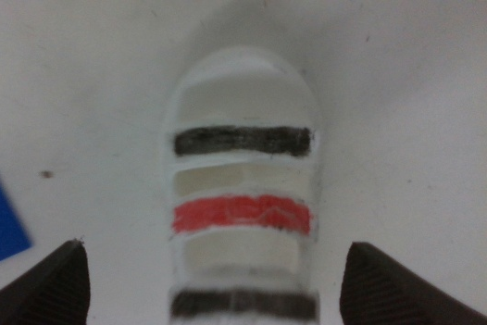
Q1. Report the white shoe at pixel (242, 177)'s offset above or below the gripper's aim line in the tool frame. Measure in millimetres. Format: JSON Use signs: + is up.
A1. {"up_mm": 19}

Q2. The gripper needs to line up with the white shoe at pixel (242, 177); what side-to-side move does that take? Measure in millimetres. Format: JSON Count right as positive.
A2. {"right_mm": 10}

Q3. How far in front of the end effector tip, along its axis, is the white shoe at pixel (242, 177)? Measure in millimetres. Format: JSON
A3. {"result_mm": 29}

